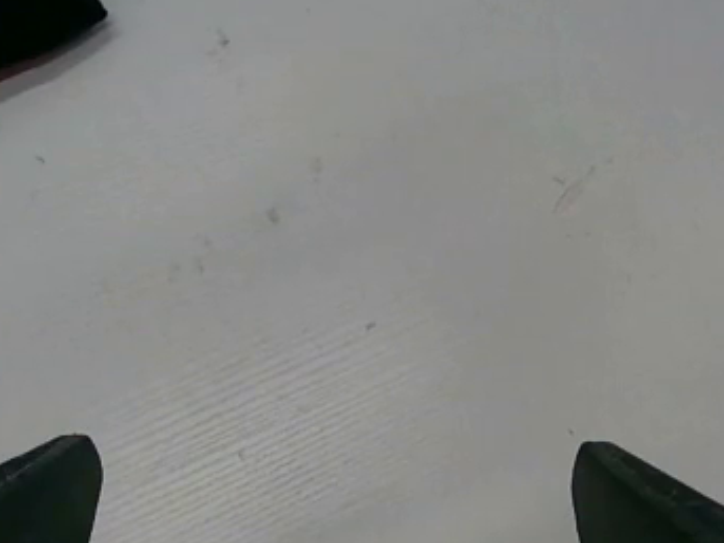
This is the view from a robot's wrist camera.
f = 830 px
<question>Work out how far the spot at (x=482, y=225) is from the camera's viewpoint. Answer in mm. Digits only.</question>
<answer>357</answer>
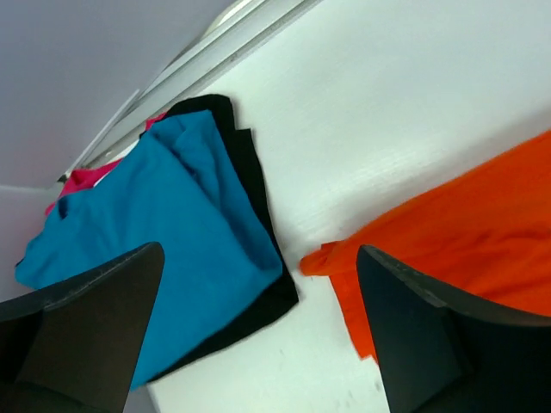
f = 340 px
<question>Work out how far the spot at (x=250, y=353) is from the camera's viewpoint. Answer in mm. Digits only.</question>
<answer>380</answer>
